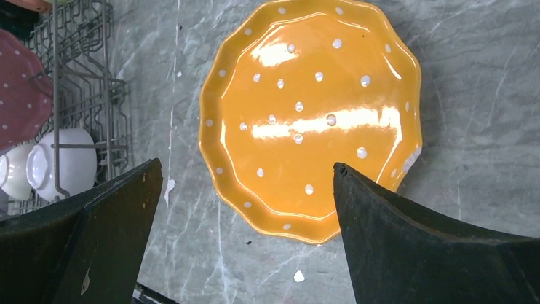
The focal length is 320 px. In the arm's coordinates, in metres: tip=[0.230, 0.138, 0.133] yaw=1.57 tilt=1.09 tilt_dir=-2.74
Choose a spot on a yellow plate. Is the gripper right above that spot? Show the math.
Yellow plate: pixel (310, 93)
Where the gripper would land: (343, 163)
Offset right in the picture ≈ -0.023 m
Offset up in the picture ≈ 0.056 m
Picture right, in the arm's axes = (cos(yaw), sin(yaw)) = (cos(1.57), sin(1.57)) = (0.001, 1.000)
Picture up, in the arm's axes = (-sin(yaw), cos(yaw)) = (-1.000, 0.001)
Move = offset right * picture right + offset up * picture up = -0.023 * (0.001, 1.000) + 0.056 * (-1.000, 0.001) = (-0.056, -0.023) m
Goal = tip + move = (0.230, 0.138) + (-0.056, -0.023) = (0.174, 0.115) m
Distance to move = sqrt((-0.056)^2 + (-0.023)^2) = 0.061 m
Lined up (within 0.02 m)? 0.061 >= 0.02, so no
